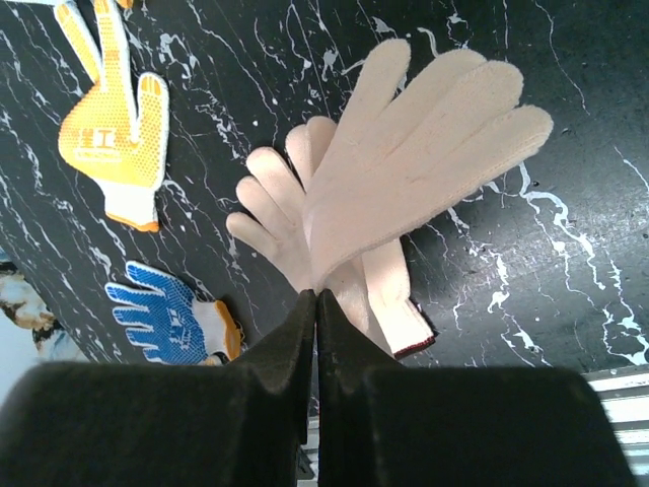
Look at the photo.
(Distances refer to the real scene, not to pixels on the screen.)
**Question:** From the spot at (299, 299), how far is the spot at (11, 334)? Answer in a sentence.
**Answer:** They're about 75.1cm apart.

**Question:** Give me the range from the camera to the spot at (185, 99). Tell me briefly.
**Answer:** Estimated at 34.6cm.

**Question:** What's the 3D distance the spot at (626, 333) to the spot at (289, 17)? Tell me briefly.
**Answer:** Approximately 31.4cm.

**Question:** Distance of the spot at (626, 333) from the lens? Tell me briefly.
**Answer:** Somewhere near 26.3cm.

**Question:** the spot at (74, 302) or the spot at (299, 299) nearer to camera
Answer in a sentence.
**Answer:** The nearer one is the spot at (299, 299).

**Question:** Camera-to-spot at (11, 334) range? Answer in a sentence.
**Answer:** I'd estimate 65.9cm.

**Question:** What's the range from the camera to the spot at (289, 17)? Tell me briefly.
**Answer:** 27.5cm from the camera.

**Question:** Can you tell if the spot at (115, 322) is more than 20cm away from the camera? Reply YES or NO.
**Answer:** YES.

